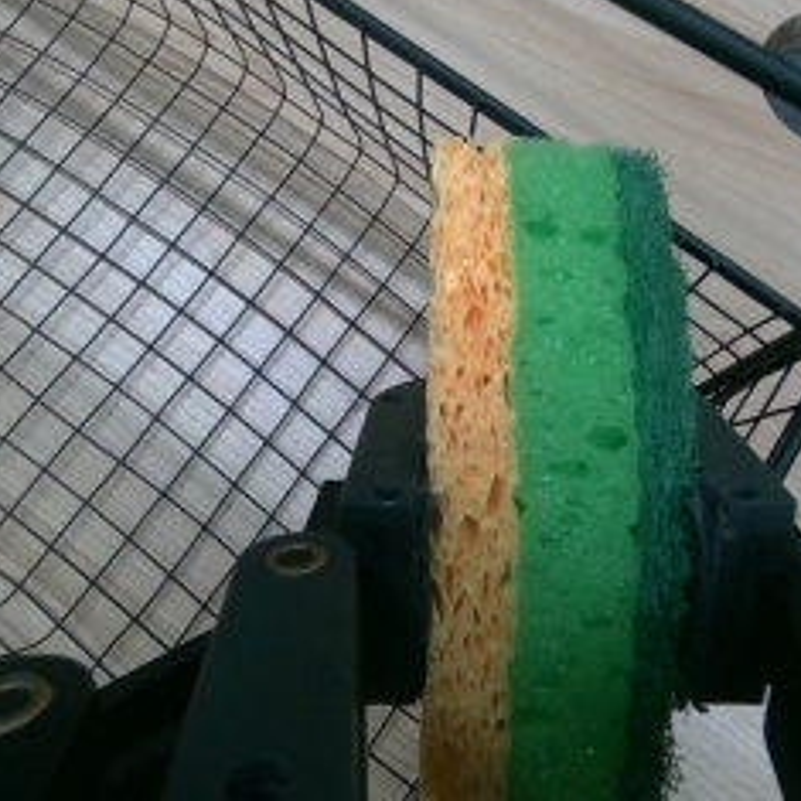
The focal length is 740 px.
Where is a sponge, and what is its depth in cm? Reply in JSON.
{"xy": [560, 478], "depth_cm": 7.3}
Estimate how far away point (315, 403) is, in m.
0.190
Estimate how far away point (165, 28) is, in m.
0.213
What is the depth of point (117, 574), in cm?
17.7
